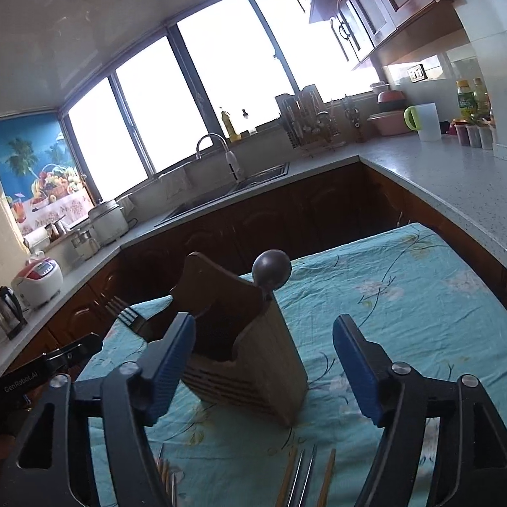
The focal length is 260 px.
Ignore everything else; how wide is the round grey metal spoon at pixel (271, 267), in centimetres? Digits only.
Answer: 3.7
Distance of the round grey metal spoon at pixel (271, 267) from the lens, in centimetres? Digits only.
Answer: 21.8
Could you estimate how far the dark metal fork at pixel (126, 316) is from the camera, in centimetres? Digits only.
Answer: 24.6
